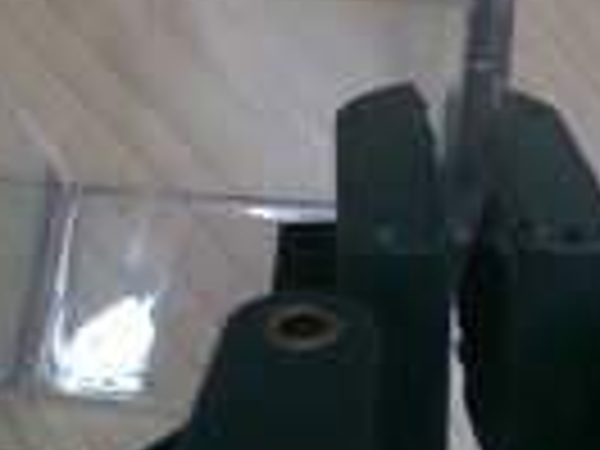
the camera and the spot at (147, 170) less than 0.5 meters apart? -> Yes
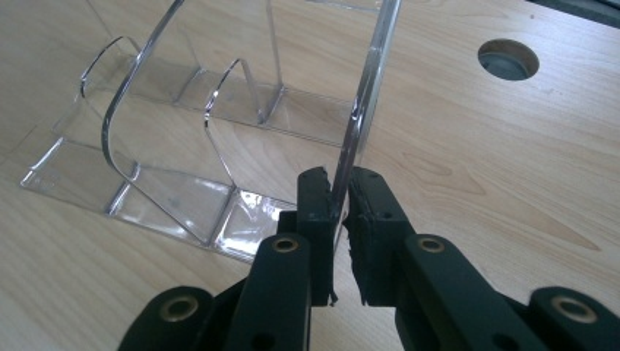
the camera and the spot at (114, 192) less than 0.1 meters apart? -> No
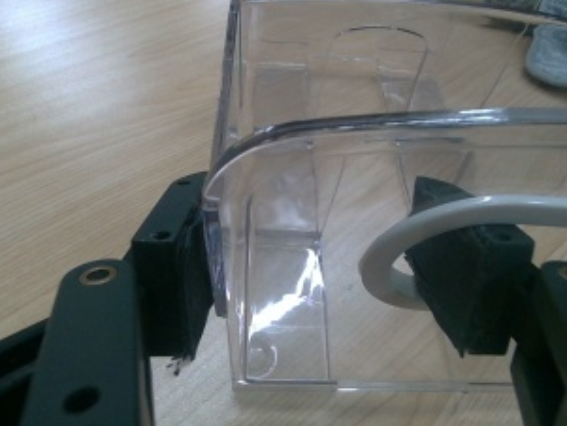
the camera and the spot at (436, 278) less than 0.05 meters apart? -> No
